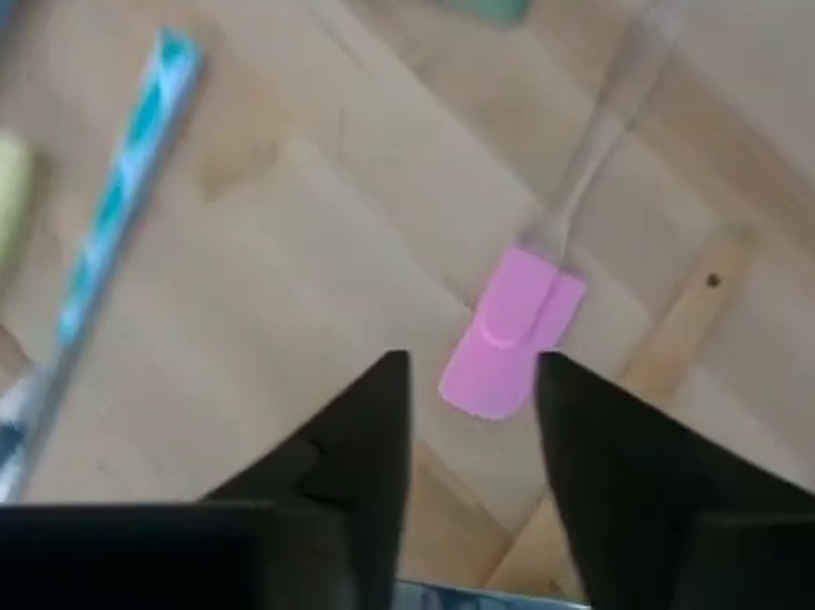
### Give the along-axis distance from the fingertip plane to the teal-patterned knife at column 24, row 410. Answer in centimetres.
9.8

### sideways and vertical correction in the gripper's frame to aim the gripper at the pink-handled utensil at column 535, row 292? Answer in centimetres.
right 3.2, down 3.0

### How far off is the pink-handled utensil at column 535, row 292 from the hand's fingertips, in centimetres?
12.2

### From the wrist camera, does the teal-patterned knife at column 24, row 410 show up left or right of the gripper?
left

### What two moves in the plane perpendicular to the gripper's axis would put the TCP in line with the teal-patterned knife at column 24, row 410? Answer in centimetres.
left 15.5, down 7.1

